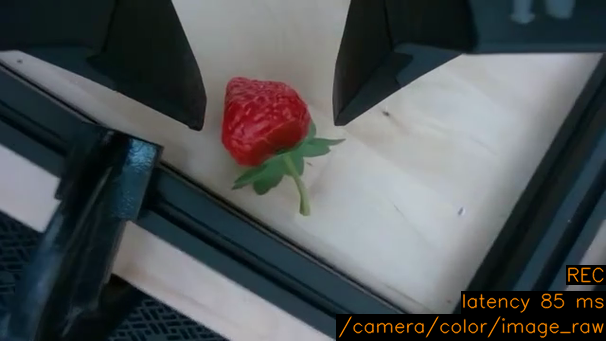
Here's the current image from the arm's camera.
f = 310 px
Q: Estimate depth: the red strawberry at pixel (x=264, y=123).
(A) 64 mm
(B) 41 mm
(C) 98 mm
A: (C)
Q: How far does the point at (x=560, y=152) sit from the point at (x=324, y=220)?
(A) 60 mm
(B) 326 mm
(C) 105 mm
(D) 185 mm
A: (C)
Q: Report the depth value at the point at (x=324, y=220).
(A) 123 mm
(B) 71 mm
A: (A)
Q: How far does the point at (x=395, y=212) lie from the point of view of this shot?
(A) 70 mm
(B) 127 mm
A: (B)
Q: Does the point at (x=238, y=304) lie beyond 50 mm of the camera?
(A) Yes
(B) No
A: (A)
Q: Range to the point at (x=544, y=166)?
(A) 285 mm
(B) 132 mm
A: (B)
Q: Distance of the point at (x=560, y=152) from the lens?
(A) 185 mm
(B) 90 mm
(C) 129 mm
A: (C)
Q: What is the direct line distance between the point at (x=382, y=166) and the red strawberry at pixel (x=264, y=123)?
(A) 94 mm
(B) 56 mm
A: (B)
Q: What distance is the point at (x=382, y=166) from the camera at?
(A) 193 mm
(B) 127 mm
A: (B)
